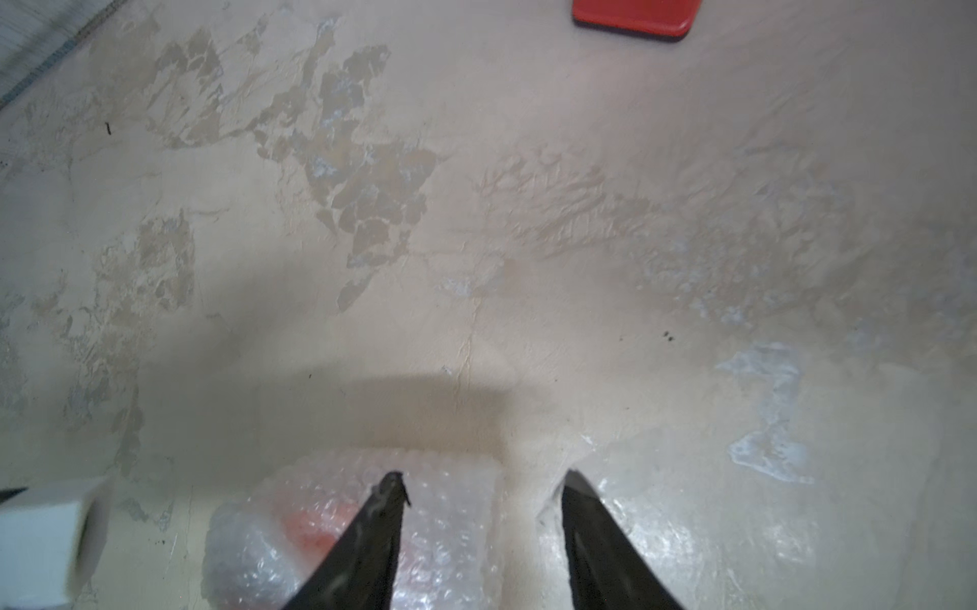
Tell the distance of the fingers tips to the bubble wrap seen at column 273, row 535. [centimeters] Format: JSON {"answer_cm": 12.8}
